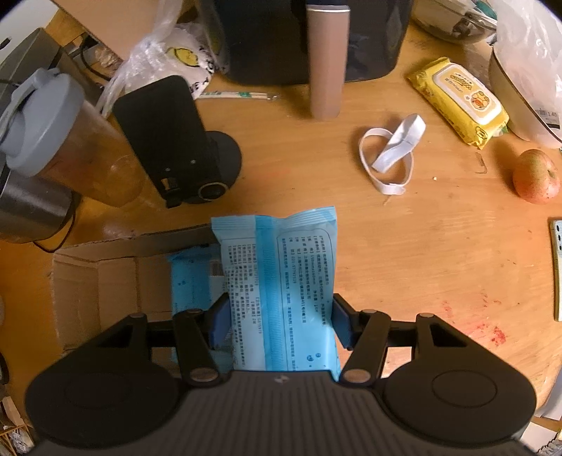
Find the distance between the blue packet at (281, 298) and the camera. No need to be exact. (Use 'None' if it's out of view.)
~13 centimeters

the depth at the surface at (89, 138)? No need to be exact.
~17 centimeters

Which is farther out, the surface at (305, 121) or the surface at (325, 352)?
the surface at (305, 121)

